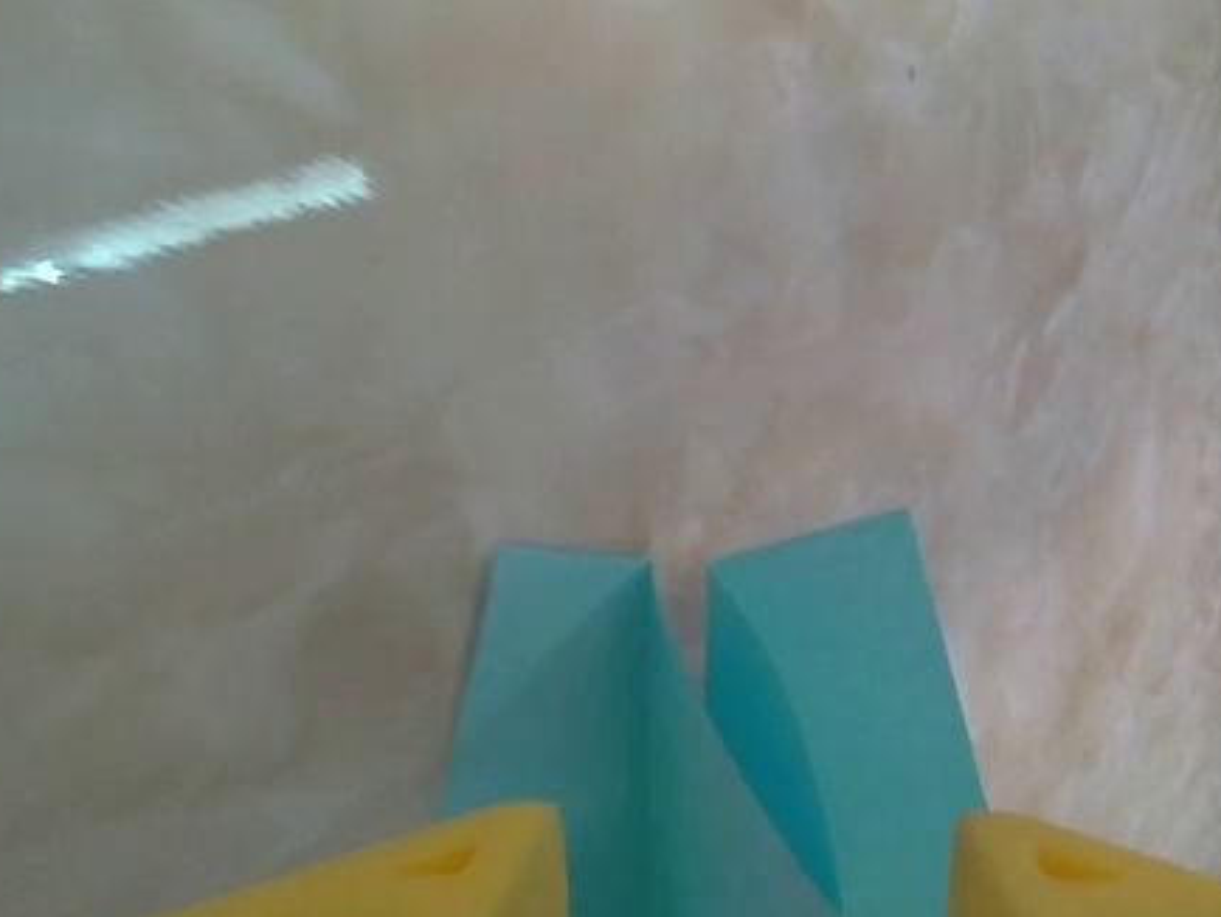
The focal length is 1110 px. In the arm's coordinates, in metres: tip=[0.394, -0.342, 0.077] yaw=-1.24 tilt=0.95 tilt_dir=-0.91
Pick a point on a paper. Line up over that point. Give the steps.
Paper: at (578, 715)
Going straight down, the gripper lands at: (360, 692)
Offset right in the picture ≈ 0.033 m
Offset up in the picture ≈ -0.015 m
Picture right, in the arm's axes = (cos(yaw), sin(yaw)) = (cos(-1.24), sin(-1.24)) = (0.325, -0.946)
Picture up, in the arm's axes = (-sin(yaw), cos(yaw)) = (0.946, 0.325)
Move = offset right × picture right + offset up × picture up = 0.033 × (0.325, -0.946) + (-0.015) × (0.946, 0.325) = (-0.003, -0.036) m
New position = tip + move = (0.394, -0.342) + (-0.003, -0.036) = (0.391, -0.378) m
Length of the move = √((-0.003)² + (-0.036)²) = 0.036 m
Lined up already (within 0.02 m)? 0.036 ≥ 0.02, so no
